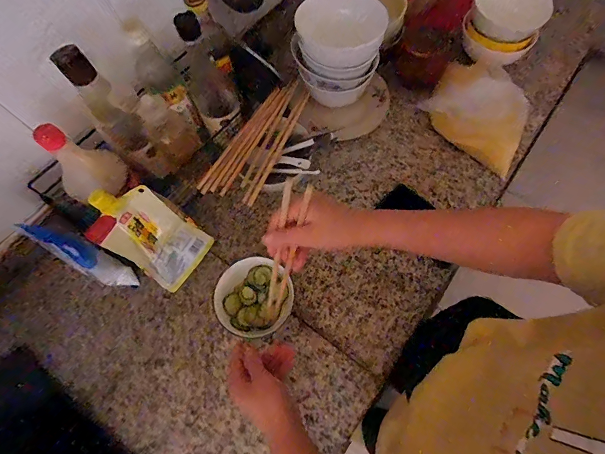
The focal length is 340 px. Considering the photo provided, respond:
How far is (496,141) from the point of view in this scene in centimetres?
66.9

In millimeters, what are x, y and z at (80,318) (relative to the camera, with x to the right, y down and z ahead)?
(-357, 149, 587)

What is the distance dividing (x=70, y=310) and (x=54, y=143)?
281 millimetres

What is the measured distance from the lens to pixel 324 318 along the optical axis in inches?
21.62

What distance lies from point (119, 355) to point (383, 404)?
0.41 m

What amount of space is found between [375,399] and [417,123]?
516 millimetres

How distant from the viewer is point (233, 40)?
0.58 m

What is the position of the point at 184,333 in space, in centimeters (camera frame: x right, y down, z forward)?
(-18.5, 17.0, 56.4)

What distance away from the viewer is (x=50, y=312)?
0.58 meters

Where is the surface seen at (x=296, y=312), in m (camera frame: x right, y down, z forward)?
(-0.008, 0.137, 0.552)

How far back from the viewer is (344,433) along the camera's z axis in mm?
487

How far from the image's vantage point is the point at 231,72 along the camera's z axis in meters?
0.60

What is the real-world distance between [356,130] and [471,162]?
231mm

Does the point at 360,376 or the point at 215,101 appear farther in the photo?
the point at 215,101

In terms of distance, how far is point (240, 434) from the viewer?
1.653 ft

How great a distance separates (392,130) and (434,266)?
28.8cm

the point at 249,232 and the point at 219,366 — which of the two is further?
the point at 249,232

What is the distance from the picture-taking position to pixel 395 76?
707 mm

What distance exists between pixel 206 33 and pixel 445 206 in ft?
1.61

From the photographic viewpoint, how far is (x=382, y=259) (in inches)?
22.77
